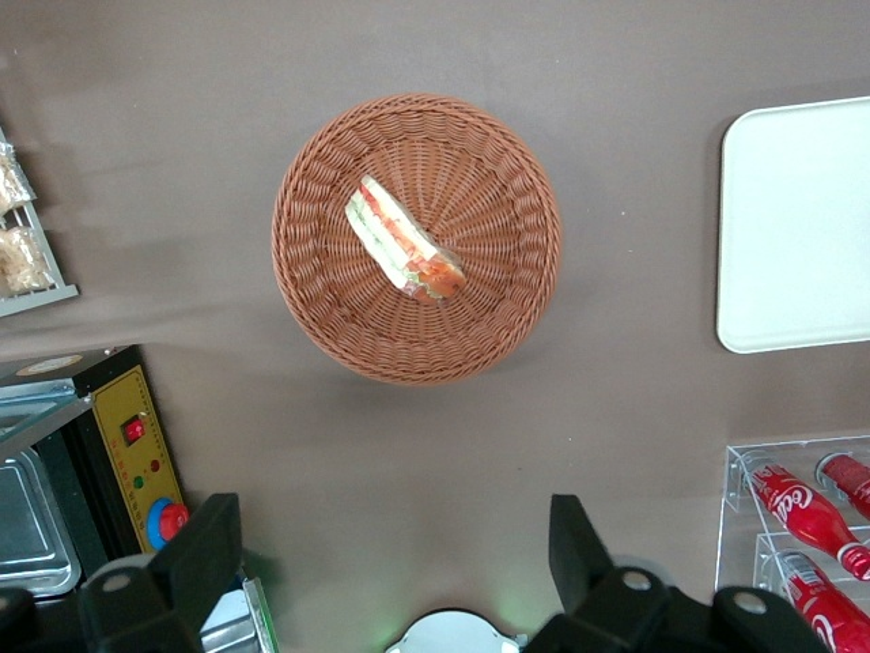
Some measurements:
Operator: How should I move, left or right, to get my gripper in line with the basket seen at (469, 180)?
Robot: right
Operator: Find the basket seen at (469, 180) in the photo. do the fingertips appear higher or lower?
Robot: lower
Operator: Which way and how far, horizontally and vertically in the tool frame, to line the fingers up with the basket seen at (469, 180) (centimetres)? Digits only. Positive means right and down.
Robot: (4.7, -14.6)
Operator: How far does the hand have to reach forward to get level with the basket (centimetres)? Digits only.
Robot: 42.1
